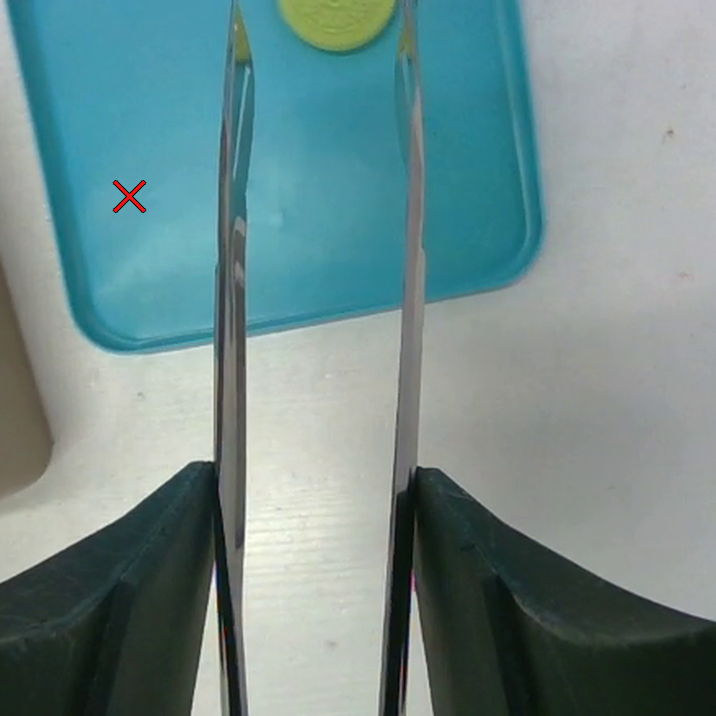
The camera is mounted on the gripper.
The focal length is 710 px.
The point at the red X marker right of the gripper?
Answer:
Nope
